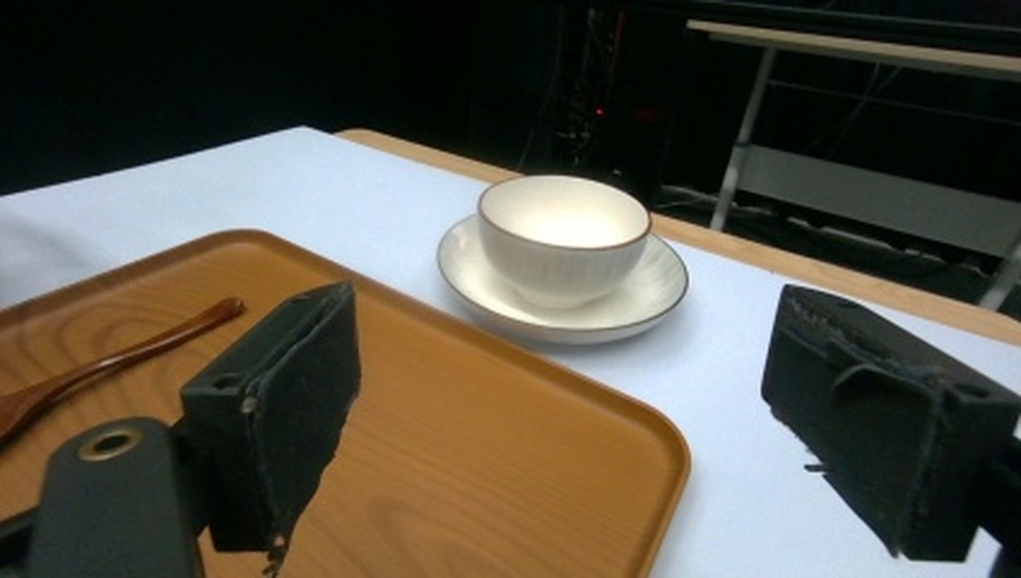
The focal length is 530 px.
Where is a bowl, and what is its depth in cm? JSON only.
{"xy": [564, 227], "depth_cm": 39.2}
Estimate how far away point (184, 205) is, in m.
0.47
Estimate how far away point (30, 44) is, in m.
0.71
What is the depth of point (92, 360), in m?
0.29
